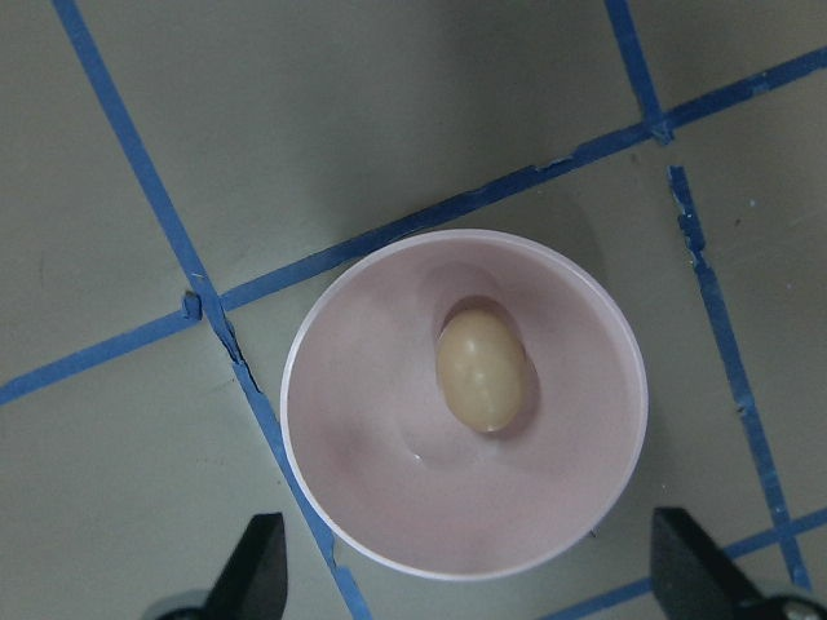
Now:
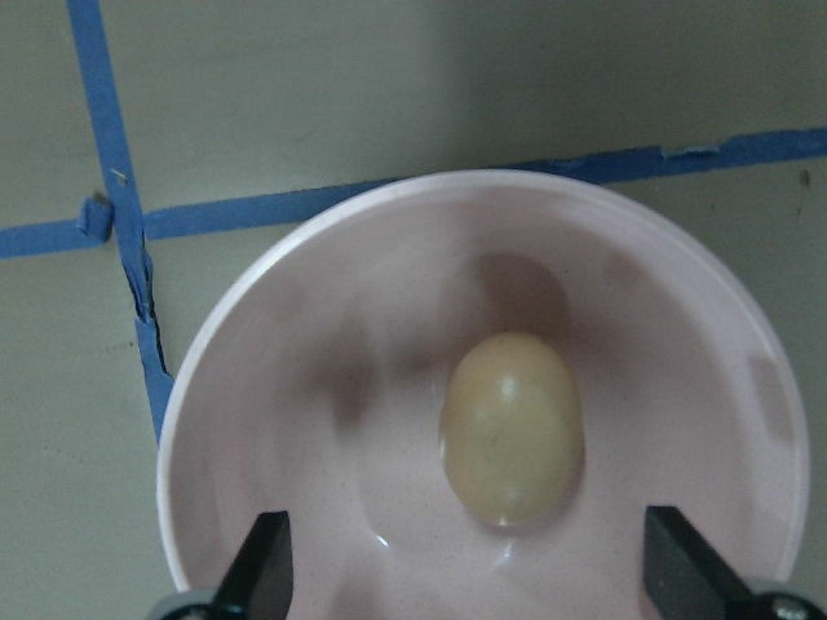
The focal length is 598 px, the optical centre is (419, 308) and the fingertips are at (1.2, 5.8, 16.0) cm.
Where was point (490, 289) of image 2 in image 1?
[447, 286]
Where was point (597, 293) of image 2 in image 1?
[512, 275]
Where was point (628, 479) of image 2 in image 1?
[564, 382]
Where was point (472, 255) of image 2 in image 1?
[428, 269]
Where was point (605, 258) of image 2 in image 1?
[509, 258]
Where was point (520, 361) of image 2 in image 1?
[473, 329]
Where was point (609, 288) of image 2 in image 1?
[514, 270]
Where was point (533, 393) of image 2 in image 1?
[485, 346]
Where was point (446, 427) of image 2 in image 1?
[441, 381]
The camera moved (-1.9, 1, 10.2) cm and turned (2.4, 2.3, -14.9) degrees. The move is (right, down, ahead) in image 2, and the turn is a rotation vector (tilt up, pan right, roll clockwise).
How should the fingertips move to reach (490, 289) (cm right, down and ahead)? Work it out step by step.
Match in image 1: (447, 286)
Lens distortion: small
Corrected for the turn = (447, 286) rotated by (-2.4, -2.3, 14.9) degrees = (425, 316)
Shift in x = 425 - 490 = -65 px
Pixels from centre = 425 - 419 = 6 px
Depth = (focal length * move right - pixels from centre * move ahead) / shift = (598 * (-1.9) - 6 * 10.2) / (-65) = (-1136.2 - 61.2) / (-65) = -1197.4 / (-65) = 18.4 cm
Right of the camera = (x - centre x) * depth / focal length = (490 - 419) * 18.4 / 598 = 2.2 cm
Down from the camera = (y - centre y) * depth / focal length = (289 - 308) * 18.4 / 598 = -0.6 cm
Offset = (right, down, depth) - fingertips = (2.2, -0.6, 18.4) - (1.2, 5.8, 16.0) = (1.0, -6.4, 2.4) cm
If I closed now, would that point be between the fingertips? no
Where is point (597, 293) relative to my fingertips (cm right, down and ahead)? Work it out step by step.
Match in image 1: (512, 275)
Lens distortion: small
Corrected for the turn = (512, 275) rotated by (-2.4, -2.3, 14.9) degrees = (490, 322)
Shift in x = 490 - 597 = -107 px
Pixels from centre = 490 - 419 = 71 px
Depth = (focal length * move right - pixels from centre * move ahead) / shift = (598 * (-1.9) - 71 * 10.2) / (-107) = (-1136.2 - 724.2) / (-107) = -1860.4 / (-107) = 17.4 cm
Right of the camera = (x - centre x) * depth / focal length = (597 - 419) * 17.4 / 598 = 5.2 cm
Down from the camera = (y - centre y) * depth / focal length = (293 - 308) * 17.4 / 598 = -0.4 cm
Offset = (right, down, depth) - fingertips = (5.2, -0.4, 17.4) - (1.2, 5.8, 16.0) = (4.0, -6.2, 1.4) cm
If I closed now, would that point be between the fingertips? no
